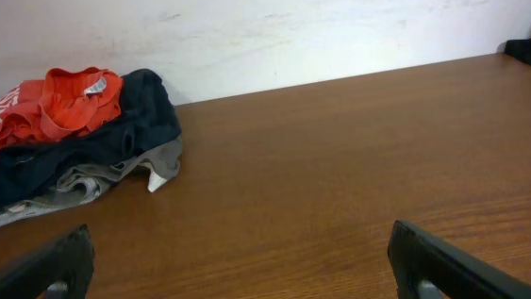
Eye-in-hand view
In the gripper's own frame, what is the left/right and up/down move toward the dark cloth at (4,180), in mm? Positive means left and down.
289, 144
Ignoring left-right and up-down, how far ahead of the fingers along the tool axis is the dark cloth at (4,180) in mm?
231
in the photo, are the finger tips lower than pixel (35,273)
no
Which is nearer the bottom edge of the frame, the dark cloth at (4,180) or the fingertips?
the fingertips
